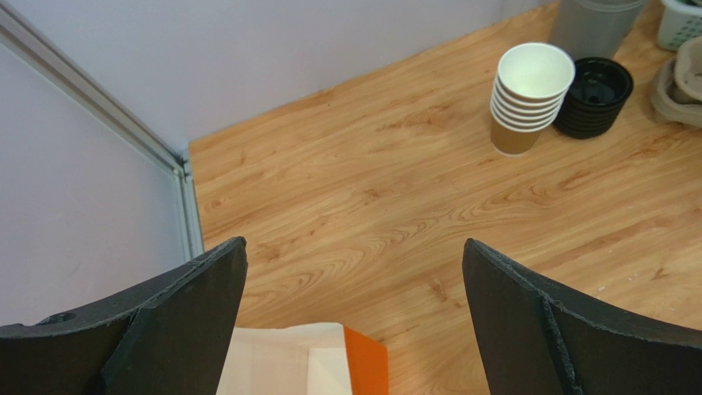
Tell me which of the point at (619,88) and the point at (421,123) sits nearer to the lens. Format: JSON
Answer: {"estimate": "point at (619,88)"}
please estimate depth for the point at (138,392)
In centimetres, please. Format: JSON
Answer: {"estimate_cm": 7.5}
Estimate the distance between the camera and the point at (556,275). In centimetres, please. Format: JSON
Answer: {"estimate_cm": 51.5}
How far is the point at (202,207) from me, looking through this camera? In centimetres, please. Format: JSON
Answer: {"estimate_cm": 66.7}
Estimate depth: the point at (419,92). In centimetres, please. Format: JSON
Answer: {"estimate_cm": 68.4}
